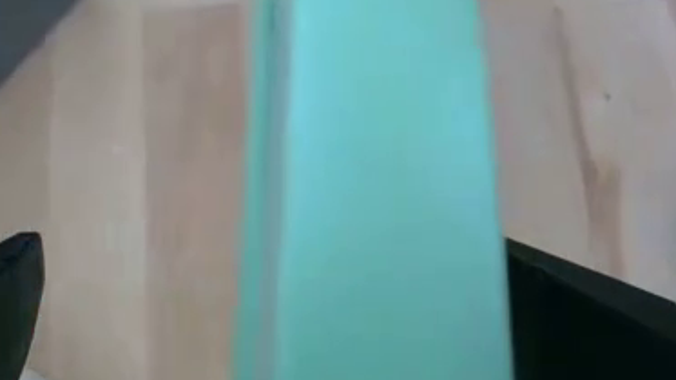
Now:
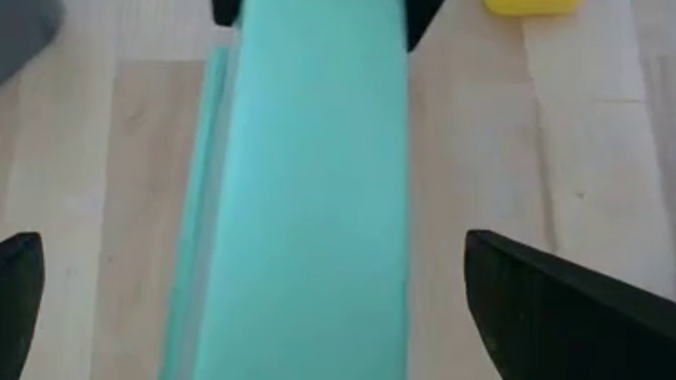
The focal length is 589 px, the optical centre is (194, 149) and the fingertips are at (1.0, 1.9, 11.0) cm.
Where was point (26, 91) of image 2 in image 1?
[59, 48]
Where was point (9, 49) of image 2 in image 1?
[37, 11]
